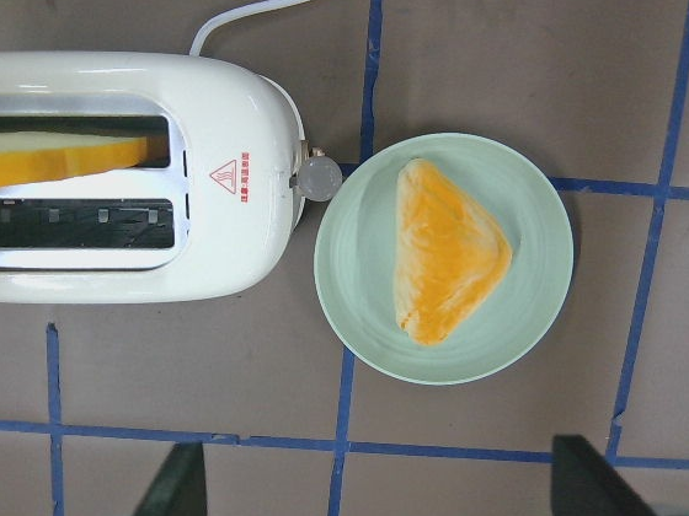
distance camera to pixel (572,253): 43.8 cm
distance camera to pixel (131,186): 28.8 cm
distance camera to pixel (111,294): 29.7 cm
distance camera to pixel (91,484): 49.2 cm
